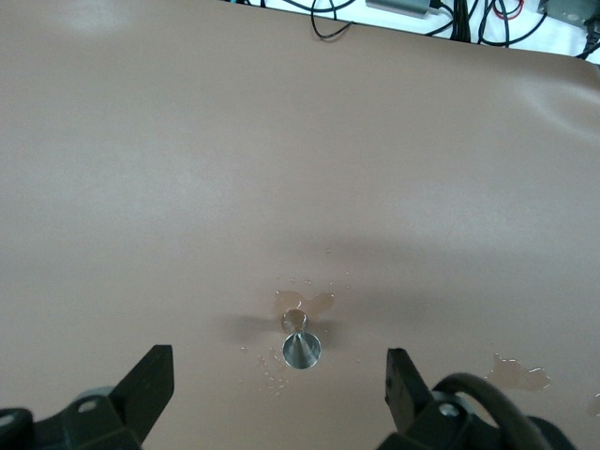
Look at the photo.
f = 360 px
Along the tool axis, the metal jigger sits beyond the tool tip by 15.3 inches.
